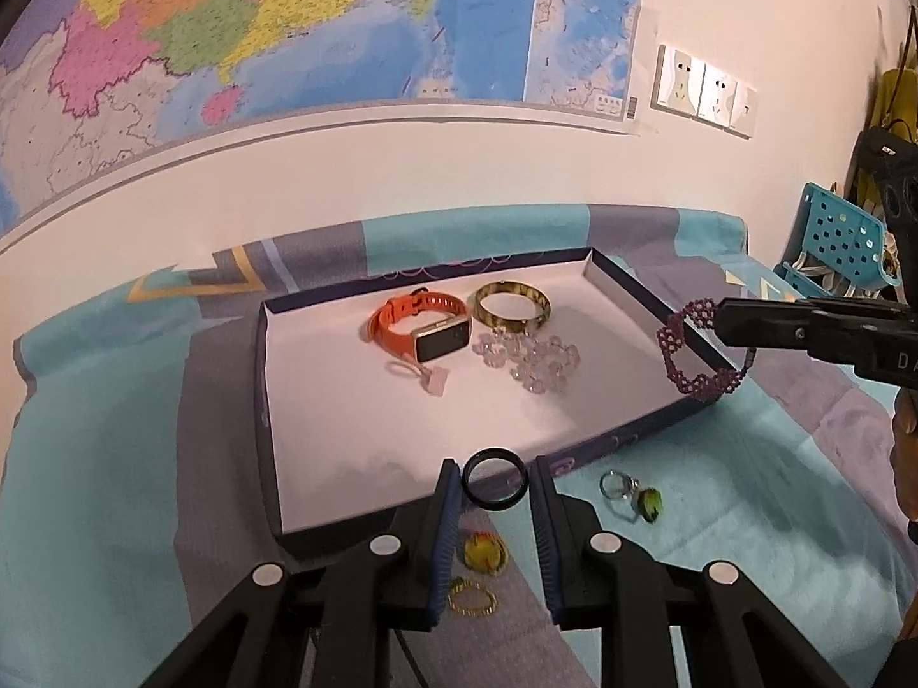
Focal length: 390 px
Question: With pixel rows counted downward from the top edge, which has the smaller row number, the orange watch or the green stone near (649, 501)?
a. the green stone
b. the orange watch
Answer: b. the orange watch

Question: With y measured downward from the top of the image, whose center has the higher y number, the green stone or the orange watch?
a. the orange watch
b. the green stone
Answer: b. the green stone

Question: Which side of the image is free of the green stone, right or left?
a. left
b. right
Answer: a. left

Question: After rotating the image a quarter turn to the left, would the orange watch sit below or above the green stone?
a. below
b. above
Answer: a. below

